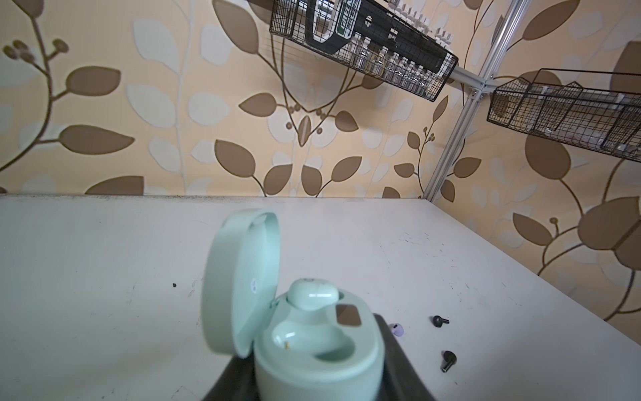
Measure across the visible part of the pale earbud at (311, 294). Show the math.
Physical size: about 2.0 cm
Opposite edges: (287, 293), (338, 296)
Size in pixels = sqrt((338 - 287)^2 + (296 - 293)^2) = 51 px
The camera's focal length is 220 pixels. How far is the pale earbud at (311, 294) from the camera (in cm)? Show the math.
Distance from the camera = focal length * physical size / size in pixels = 220 * 2.0 / 51 = 8.6 cm
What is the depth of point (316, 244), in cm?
48.2
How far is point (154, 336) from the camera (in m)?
0.259
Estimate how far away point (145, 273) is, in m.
0.325
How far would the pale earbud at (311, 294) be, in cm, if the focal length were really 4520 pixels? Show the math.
Distance from the camera = focal length * physical size / size in pixels = 4520 * 2.0 / 51 = 177.3 cm
